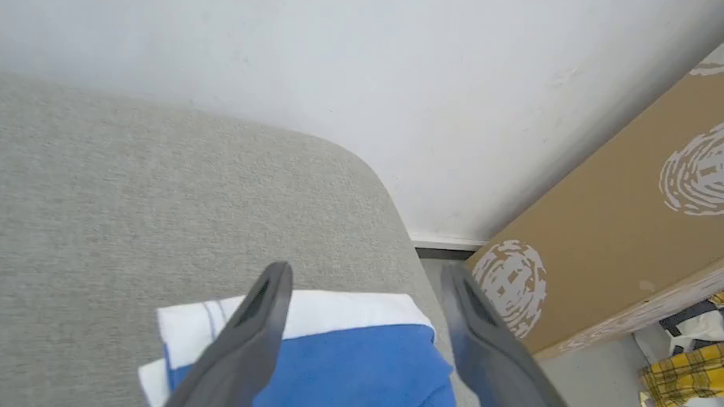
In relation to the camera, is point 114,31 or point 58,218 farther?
point 114,31

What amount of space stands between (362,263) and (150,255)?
0.151 m

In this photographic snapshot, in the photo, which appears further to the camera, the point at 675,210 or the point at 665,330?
the point at 665,330

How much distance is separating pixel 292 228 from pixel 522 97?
1.478ft

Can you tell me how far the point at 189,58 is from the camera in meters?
0.413

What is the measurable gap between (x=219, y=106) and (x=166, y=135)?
170mm

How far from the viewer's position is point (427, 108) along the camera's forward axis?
556mm

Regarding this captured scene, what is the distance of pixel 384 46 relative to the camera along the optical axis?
1.526 feet

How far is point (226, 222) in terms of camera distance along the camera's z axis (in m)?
0.271

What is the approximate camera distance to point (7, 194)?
0.695 ft

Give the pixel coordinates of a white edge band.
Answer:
(339, 311)

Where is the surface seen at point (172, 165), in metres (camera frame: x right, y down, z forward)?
(-0.138, -0.027, 0.286)

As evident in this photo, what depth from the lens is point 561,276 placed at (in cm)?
68.9

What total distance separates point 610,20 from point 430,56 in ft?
0.848

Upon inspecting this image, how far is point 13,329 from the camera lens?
6.64 inches

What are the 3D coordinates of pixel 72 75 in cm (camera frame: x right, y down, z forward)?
(-28.9, -12.8, 39.1)

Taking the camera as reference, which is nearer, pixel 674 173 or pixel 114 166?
pixel 114 166

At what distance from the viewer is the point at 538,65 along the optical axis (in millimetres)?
548
